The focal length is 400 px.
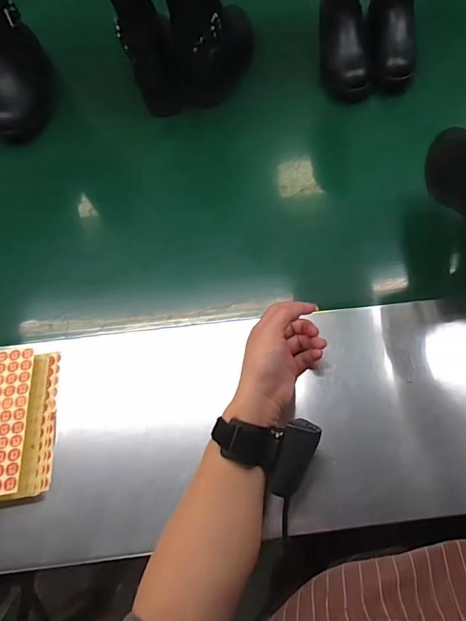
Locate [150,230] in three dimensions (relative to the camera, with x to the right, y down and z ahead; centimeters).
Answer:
(-15.3, -15.9, 86.0)

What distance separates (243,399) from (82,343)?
25.8 cm

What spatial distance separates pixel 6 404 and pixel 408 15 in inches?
31.59

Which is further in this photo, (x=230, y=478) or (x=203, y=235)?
(x=203, y=235)

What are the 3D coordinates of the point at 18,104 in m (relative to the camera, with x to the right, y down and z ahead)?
(-0.336, -0.335, 0.746)

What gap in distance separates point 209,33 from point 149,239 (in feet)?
1.239

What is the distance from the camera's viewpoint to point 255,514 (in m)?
0.373

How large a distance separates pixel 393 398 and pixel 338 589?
2.085 ft

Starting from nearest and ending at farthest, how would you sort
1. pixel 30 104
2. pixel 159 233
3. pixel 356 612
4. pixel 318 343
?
1. pixel 356 612
2. pixel 318 343
3. pixel 30 104
4. pixel 159 233

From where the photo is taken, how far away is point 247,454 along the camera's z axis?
0.370 metres

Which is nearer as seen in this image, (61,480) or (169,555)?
(169,555)

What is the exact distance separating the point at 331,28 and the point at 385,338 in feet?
1.849

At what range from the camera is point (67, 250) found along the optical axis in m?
0.847

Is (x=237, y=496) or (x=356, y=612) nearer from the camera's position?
(x=356, y=612)

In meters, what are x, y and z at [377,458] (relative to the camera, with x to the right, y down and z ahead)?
(0.327, 0.331, 0.842)

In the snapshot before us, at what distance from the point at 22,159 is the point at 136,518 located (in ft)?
2.078

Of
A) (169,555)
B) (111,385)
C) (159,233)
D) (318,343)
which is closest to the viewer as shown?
(169,555)

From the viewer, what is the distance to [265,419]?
375mm

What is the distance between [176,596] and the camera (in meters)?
0.341

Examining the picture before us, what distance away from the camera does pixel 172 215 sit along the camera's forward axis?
864 mm

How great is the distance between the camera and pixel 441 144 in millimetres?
466

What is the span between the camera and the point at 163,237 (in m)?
0.871

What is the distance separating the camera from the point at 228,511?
1.199ft
